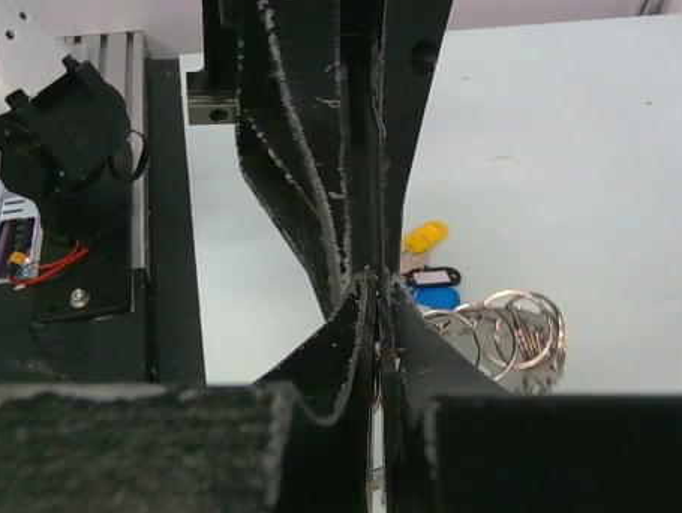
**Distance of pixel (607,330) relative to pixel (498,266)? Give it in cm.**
It comes to 10.2 centimetres.

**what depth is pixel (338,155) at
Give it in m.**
0.152 metres or so.

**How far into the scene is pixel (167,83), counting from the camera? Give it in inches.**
Maybe 26.1 inches.

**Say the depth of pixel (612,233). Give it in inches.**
That's 20.7 inches.

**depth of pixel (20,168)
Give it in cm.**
It's about 41.9 centimetres away.

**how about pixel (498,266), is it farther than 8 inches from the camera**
yes

